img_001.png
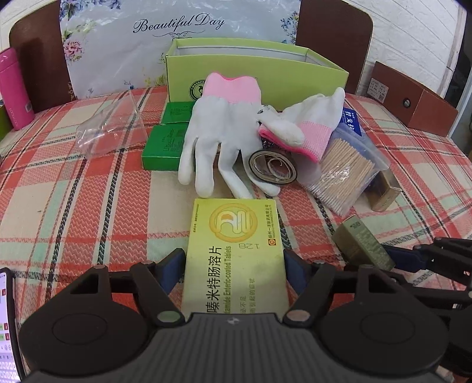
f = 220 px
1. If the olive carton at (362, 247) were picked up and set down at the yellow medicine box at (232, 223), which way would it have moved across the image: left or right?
Left.
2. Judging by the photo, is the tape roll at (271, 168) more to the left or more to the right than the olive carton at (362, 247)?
Left.
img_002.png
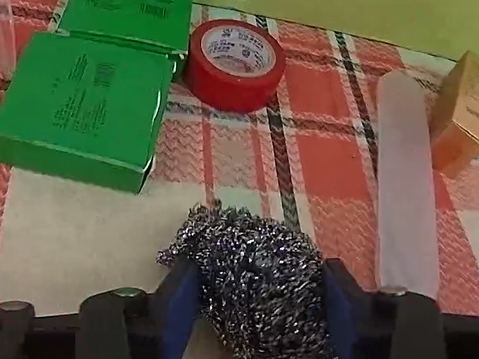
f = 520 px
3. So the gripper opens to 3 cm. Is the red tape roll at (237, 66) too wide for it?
Yep.
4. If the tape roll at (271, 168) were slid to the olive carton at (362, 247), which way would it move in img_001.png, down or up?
Down.
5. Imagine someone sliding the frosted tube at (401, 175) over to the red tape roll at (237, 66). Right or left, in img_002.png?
Left.
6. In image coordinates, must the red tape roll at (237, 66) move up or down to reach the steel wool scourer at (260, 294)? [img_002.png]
Down.
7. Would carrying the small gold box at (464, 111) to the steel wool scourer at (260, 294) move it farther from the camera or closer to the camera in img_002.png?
Closer.
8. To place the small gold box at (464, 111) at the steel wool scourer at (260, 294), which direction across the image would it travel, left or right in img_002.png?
Left.
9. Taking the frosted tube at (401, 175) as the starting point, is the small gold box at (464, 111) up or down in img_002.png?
Up.
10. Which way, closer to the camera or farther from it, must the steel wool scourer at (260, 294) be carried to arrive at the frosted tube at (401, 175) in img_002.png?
Farther.
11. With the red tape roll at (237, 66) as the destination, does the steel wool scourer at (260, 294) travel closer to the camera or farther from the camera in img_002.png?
Farther.
